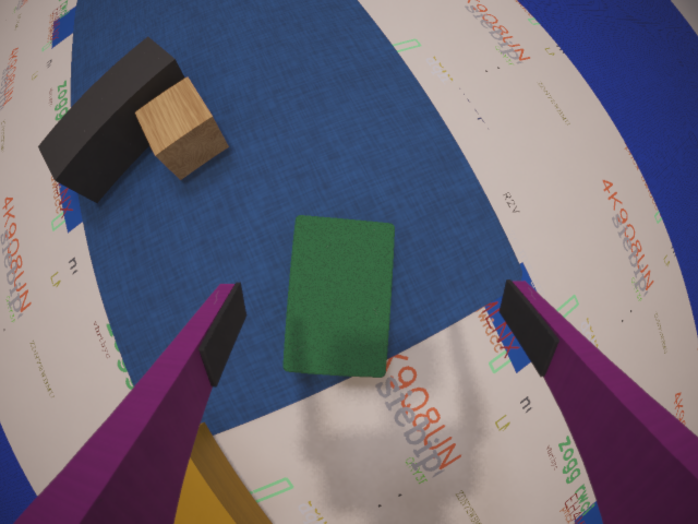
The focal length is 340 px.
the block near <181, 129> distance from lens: 0.20m
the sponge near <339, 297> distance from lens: 0.22m
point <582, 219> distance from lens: 0.27m
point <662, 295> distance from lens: 0.27m
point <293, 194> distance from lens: 0.25m
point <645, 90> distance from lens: 1.14m
